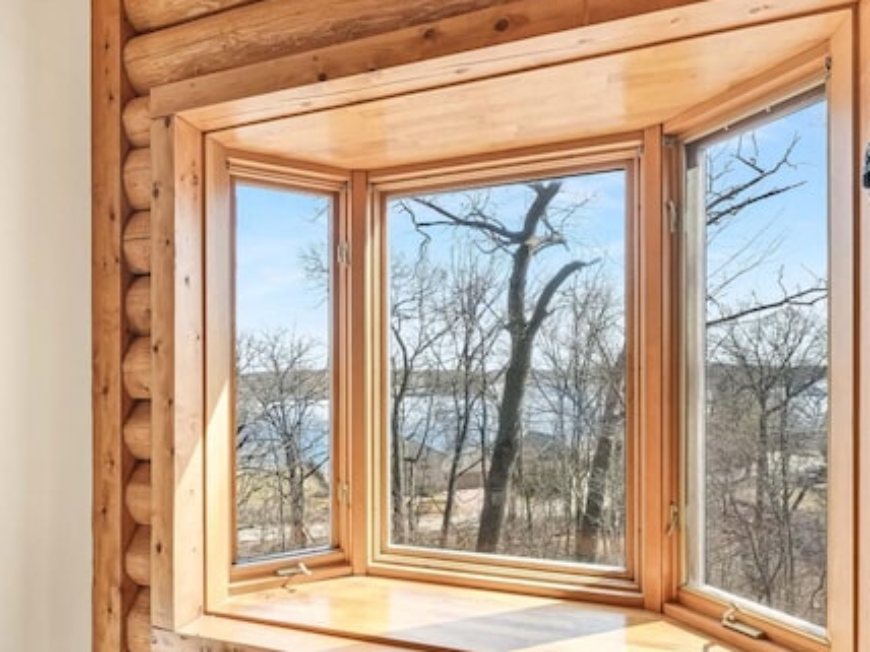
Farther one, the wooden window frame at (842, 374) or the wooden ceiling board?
The farther one is the wooden ceiling board.
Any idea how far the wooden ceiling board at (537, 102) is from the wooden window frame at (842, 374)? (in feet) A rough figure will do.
About 3 feet apart.
